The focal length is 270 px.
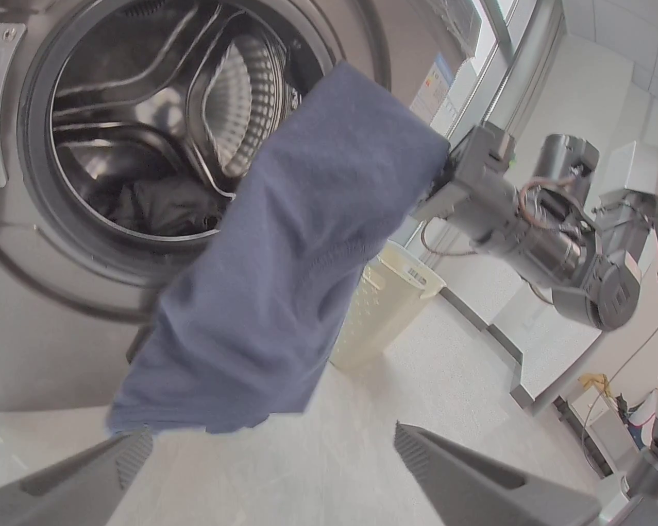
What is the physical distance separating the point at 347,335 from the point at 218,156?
22.51 inches

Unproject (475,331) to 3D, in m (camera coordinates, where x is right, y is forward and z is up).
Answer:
(1.235, 2.107, -0.530)

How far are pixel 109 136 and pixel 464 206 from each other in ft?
1.717

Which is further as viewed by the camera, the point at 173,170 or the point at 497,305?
the point at 497,305

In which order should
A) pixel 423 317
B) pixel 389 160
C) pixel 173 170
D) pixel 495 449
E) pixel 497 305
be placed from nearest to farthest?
pixel 389 160 → pixel 173 170 → pixel 495 449 → pixel 423 317 → pixel 497 305

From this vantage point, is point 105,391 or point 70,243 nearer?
point 70,243

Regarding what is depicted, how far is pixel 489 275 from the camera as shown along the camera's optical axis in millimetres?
2167

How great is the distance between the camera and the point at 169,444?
0.342m

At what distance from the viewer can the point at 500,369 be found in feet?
5.572

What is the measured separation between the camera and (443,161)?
0.572 ft

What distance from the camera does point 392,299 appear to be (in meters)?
0.676

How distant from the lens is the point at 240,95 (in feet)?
1.561

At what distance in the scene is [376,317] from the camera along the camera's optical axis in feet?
2.309

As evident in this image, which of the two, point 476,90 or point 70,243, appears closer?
point 70,243

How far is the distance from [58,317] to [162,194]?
0.701 feet

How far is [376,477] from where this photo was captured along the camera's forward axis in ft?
1.704

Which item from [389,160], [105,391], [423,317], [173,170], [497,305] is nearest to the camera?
[389,160]

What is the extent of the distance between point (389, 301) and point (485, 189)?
1.724 feet

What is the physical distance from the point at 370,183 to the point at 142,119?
442 millimetres

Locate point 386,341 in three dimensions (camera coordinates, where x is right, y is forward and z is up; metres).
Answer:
(0.193, 0.862, -0.252)

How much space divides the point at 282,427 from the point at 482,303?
7.225ft

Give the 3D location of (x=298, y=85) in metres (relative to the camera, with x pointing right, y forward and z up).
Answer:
(-0.026, 0.282, 0.206)

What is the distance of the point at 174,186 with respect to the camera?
33.9 centimetres
